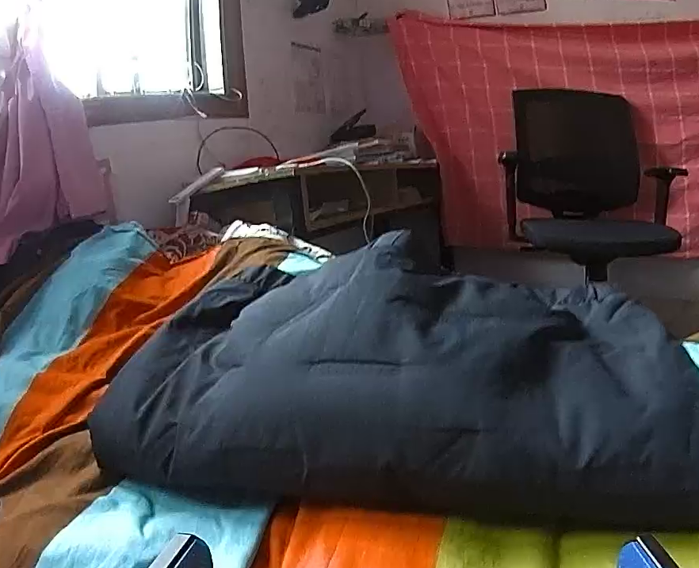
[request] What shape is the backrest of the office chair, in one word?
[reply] Rectangular
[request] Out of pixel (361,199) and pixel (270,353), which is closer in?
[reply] pixel (270,353)
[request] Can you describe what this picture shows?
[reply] A bedroom with a dark, padded item lying on a colorful striped bedcover, with a cluttered desk, a bright window and an office chair in the background.
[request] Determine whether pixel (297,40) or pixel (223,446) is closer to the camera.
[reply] pixel (223,446)
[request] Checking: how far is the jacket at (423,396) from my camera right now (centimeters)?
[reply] 28
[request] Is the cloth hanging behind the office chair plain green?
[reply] No, the cloth hanging behind the chair is red with thin, pale lines.
